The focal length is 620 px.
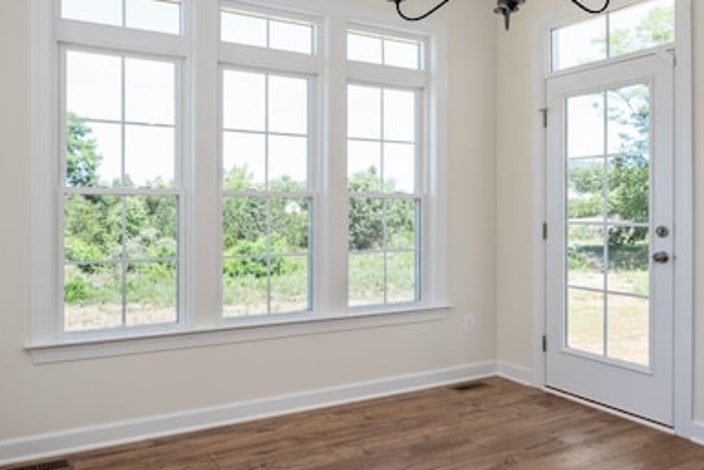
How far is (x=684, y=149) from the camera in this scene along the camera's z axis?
3.29 metres

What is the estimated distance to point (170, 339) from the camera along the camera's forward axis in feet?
10.7

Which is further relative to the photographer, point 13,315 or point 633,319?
point 633,319

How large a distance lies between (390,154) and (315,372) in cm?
146

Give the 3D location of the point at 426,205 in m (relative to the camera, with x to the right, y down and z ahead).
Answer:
(0.50, -0.20, 4.18)

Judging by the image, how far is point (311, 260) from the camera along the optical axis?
3.76 metres

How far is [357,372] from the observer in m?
3.89

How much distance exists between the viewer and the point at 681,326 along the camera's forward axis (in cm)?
337

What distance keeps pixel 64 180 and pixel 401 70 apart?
7.15 ft

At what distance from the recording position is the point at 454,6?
163 inches

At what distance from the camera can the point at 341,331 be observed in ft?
12.5

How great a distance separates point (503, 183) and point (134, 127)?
8.32 feet

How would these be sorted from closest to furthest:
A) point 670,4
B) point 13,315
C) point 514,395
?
point 13,315, point 670,4, point 514,395

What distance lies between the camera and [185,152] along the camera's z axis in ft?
10.7

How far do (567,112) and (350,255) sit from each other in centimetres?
165

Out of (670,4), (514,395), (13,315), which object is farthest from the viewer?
(514,395)

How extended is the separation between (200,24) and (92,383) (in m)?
1.93

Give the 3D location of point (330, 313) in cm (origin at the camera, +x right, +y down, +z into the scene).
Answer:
(-14, 47, 378)

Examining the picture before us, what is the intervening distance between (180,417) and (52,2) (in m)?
2.19

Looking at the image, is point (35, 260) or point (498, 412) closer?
point (35, 260)

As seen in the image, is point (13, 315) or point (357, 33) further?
point (357, 33)

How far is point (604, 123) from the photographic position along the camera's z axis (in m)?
3.72

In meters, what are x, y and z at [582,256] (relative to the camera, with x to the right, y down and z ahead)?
(1.42, 0.13, 3.91)
